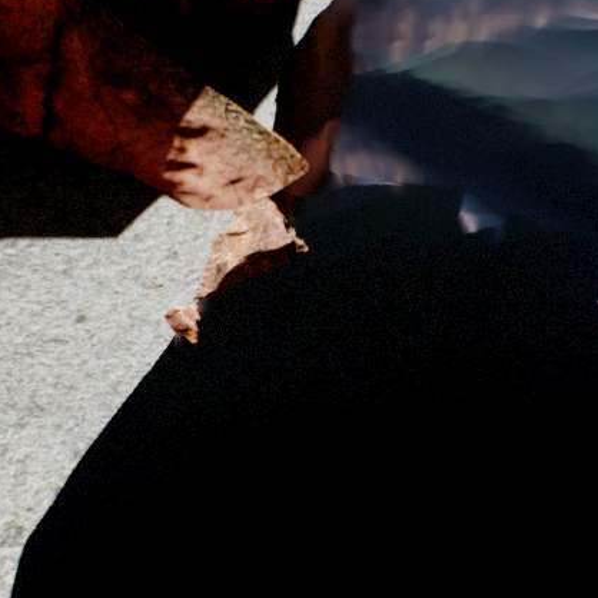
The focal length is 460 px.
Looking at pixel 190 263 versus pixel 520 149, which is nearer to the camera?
pixel 190 263

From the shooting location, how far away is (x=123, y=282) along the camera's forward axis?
9.70 m

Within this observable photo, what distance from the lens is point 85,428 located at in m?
7.82

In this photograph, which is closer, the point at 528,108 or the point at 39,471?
the point at 39,471

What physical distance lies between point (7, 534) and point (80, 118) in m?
9.09

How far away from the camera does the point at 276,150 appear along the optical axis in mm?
12588

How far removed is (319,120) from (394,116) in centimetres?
222

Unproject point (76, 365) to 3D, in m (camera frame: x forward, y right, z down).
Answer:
(8.46, -4.06, 1.26)

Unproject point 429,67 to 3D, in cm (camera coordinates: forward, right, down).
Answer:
(1616, 444, -767)

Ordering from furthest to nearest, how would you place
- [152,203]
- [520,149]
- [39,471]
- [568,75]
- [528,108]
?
[568,75], [528,108], [520,149], [152,203], [39,471]

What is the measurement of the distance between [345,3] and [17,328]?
63.5ft

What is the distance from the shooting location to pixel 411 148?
13029mm

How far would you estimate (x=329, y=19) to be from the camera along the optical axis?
19.9 metres

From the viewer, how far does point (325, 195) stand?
39.1 feet

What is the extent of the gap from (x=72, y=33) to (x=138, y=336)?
768cm

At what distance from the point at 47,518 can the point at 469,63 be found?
17489mm

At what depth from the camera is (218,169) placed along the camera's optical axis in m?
11.9

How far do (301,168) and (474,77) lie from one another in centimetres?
728

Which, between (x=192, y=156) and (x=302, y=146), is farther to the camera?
(x=302, y=146)

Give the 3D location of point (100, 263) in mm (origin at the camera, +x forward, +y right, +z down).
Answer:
(9831, -4106, -668)

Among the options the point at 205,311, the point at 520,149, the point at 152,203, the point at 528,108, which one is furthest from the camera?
the point at 528,108

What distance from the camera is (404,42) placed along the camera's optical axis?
58.3 feet

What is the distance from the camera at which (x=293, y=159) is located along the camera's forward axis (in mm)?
12650
